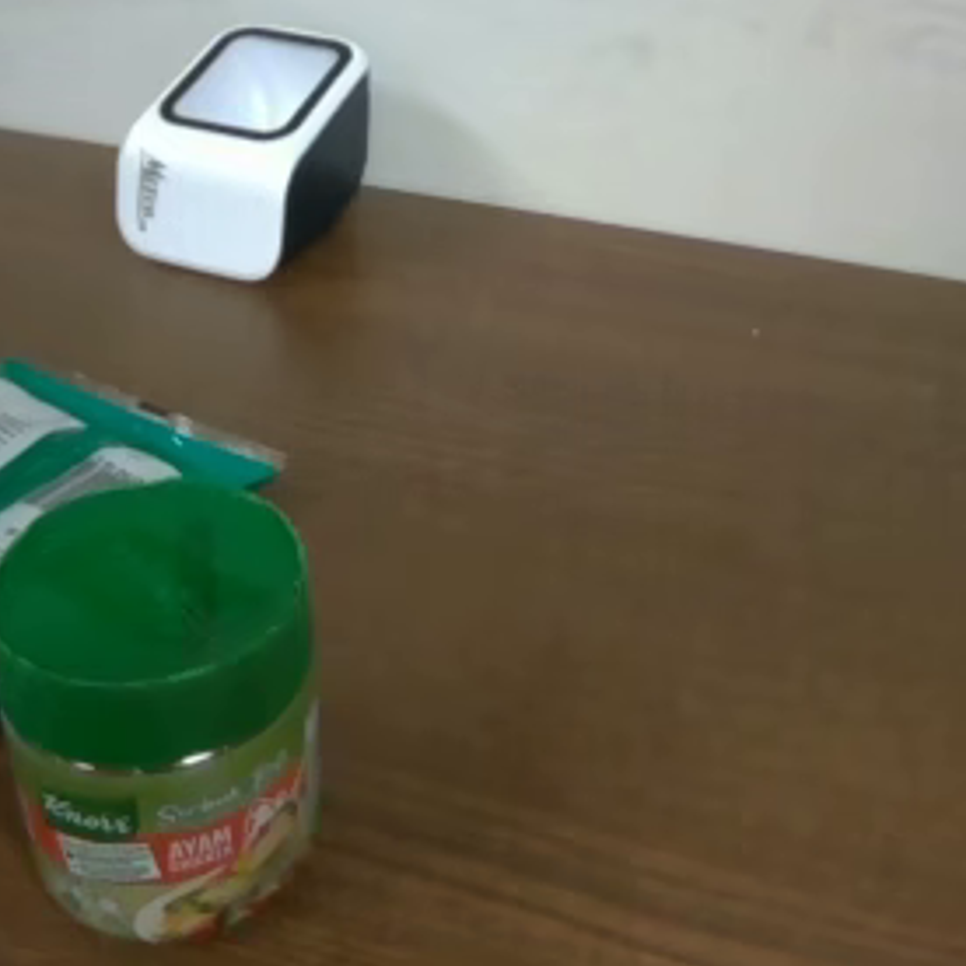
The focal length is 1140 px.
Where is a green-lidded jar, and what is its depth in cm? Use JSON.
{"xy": [148, 589], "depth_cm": 23.4}
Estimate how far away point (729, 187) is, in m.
0.607
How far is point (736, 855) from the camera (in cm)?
28.6
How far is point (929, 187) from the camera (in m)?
0.582
